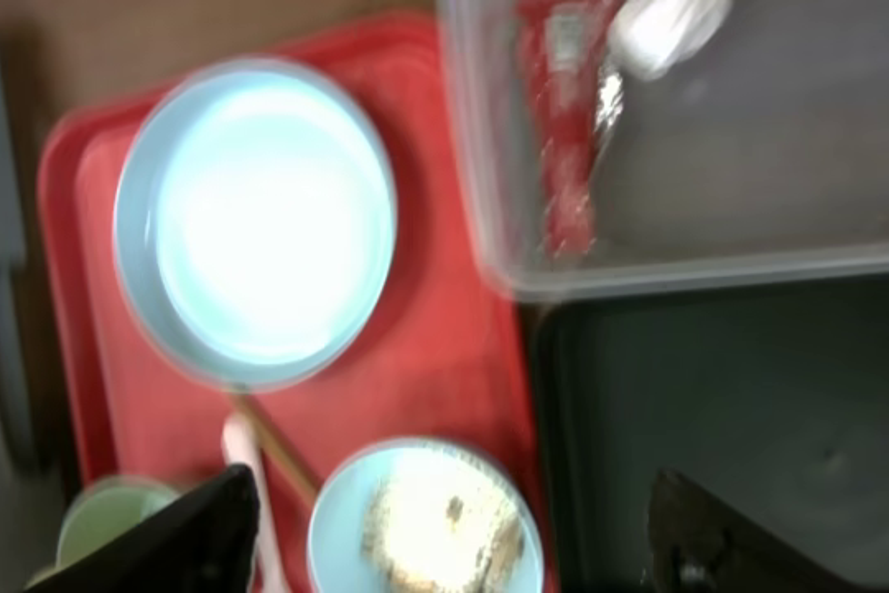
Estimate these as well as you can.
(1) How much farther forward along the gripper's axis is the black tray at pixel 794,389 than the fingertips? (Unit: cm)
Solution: 14.5 cm
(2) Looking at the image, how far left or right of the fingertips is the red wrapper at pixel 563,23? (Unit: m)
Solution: right 0.055 m
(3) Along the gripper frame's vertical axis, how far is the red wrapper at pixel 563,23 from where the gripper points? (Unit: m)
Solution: up 0.084 m
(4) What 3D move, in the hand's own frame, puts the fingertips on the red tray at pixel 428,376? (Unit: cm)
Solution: left 1.4 cm / down 9.7 cm / forward 18.7 cm
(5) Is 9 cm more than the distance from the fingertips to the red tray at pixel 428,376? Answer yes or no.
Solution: no
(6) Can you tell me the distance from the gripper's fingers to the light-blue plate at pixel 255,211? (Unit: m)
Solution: 0.271 m
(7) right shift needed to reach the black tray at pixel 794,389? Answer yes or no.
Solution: yes
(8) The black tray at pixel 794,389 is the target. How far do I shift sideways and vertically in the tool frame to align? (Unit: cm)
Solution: right 16.6 cm / down 7.7 cm
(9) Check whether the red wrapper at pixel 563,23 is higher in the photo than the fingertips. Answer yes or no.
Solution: yes
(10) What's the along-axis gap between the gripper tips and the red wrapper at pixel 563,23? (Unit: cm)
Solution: 22.6 cm
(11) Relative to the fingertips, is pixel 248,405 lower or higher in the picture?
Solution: higher
